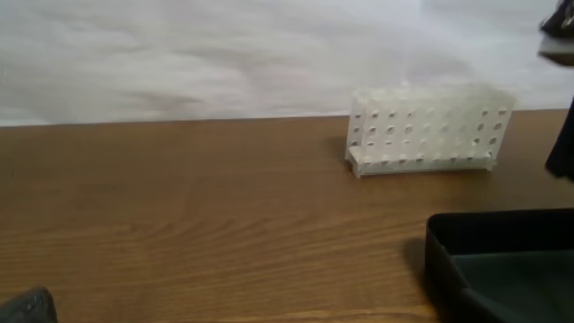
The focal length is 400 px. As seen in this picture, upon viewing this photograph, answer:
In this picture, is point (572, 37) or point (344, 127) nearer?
point (572, 37)

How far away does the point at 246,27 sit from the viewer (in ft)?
1.878

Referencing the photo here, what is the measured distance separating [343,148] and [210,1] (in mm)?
272

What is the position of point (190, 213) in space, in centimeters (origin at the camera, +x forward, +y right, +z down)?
(41.4, -10.1, 5.4)

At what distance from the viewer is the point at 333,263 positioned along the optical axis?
1.182ft

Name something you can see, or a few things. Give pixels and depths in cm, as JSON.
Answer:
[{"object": "white wall", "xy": [170, 15], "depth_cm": 54.7}, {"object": "white perforated rack", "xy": [430, 131], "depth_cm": 48.3}, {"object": "black tray", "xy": [506, 282], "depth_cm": 35.1}]

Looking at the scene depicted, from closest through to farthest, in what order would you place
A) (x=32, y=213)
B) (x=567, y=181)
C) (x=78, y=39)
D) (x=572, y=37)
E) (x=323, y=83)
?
1. (x=572, y=37)
2. (x=32, y=213)
3. (x=567, y=181)
4. (x=78, y=39)
5. (x=323, y=83)

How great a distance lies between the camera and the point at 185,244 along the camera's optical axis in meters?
0.370

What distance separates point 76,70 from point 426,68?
1.741ft

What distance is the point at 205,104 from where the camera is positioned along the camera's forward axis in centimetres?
62.1

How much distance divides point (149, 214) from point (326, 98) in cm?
34.9

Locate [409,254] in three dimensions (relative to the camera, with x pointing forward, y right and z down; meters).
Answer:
(0.377, 0.110, 0.084)

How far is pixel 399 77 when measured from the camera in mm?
647

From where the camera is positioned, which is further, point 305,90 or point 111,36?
point 305,90

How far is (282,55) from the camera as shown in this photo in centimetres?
60.0

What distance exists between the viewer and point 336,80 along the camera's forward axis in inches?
24.91

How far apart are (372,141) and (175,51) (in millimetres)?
308

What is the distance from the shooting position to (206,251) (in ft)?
1.191
